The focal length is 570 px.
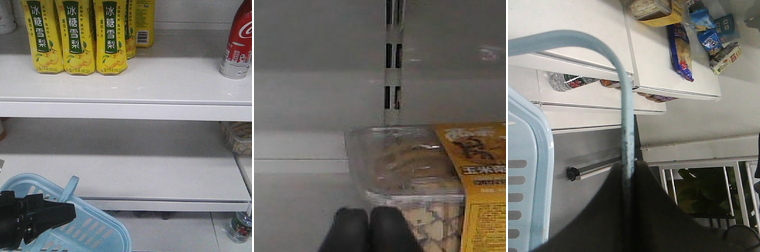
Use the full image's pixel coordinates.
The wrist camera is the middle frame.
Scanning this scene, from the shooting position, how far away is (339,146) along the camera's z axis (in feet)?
2.180

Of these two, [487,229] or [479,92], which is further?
[479,92]

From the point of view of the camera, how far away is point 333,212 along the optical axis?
1.938ft

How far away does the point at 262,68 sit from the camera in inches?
24.78

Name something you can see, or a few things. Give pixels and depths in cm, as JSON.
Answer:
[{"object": "yellow label", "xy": [483, 196], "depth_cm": 44.4}]

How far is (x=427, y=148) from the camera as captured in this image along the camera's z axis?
52.3 centimetres

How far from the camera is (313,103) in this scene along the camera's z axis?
64.5 centimetres

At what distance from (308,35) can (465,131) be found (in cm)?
20.2

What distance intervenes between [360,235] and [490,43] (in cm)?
54.3

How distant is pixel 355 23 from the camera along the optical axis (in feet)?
2.010

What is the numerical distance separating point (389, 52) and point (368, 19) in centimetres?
4.2

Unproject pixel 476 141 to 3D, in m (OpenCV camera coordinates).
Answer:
(0.089, 0.014, 0.528)

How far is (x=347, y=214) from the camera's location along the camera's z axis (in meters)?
0.115

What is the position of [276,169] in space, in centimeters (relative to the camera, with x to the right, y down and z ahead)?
(-12.2, 5.1, 67.0)

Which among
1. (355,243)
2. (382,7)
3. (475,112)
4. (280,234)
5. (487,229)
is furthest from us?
(475,112)

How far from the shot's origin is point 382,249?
98mm

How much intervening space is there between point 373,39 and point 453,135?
0.150m

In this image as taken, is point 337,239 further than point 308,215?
No
